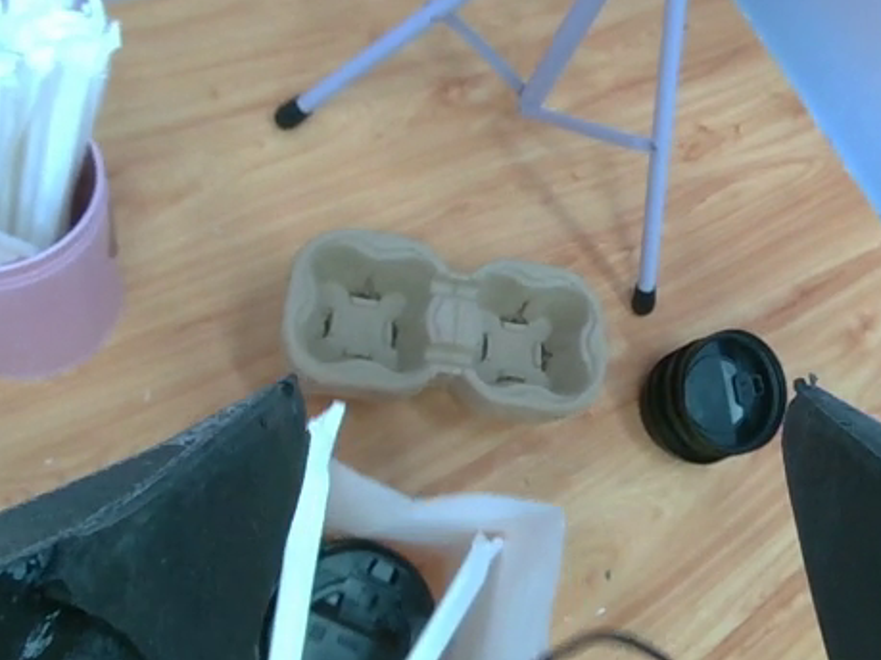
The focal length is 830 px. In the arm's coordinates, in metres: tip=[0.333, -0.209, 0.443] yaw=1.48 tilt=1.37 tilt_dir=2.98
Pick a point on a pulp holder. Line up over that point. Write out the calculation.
Pulp holder: pixel (398, 325)
Going straight down, the gripper lands at: (332, 594)
Error right in the image ≈ 0.033 m
Error up in the image ≈ 0.188 m
Image right, in the arm's axes = (cos(yaw), sin(yaw)) = (cos(1.48), sin(1.48)) = (0.091, 0.996)
Image up, in the arm's axes = (-sin(yaw), cos(yaw)) = (-0.996, 0.091)
Move = error right × image right + error up × image up = 0.033 × (0.091, 0.996) + 0.188 × (-0.996, 0.091) = (-0.184, 0.050) m
Goal = tip + move = (0.333, -0.209) + (-0.184, 0.050) = (0.149, -0.159) m
Length of the move = √((-0.184)² + 0.050²) = 0.191 m
Lined up before the move (within 0.02 m)? 0.191 ≥ 0.02, so no
